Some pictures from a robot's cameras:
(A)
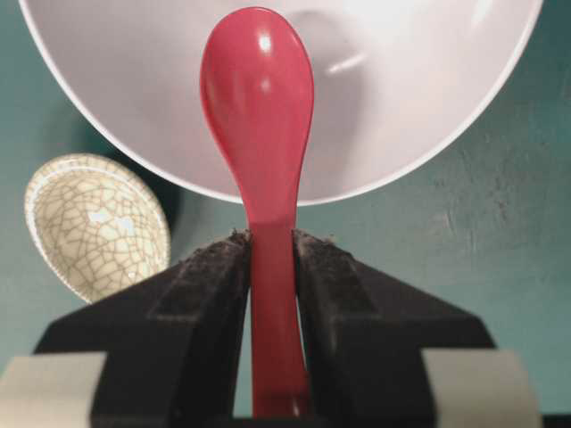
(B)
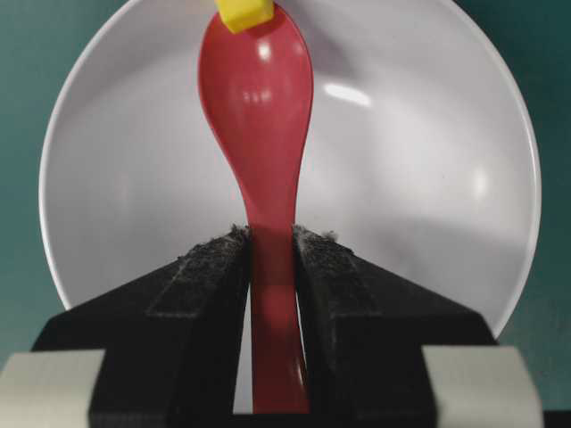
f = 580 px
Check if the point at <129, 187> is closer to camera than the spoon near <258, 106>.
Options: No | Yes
No
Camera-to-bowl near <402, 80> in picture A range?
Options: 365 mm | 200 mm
200 mm
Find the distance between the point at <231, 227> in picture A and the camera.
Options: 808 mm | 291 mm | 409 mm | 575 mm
291 mm
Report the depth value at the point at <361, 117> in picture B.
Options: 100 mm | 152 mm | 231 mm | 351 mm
231 mm
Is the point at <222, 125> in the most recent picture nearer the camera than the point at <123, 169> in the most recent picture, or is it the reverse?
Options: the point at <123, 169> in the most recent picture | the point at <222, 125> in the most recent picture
the point at <222, 125> in the most recent picture
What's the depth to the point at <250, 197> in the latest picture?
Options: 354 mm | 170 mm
170 mm
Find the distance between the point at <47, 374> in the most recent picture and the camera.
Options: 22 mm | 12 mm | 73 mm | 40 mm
73 mm
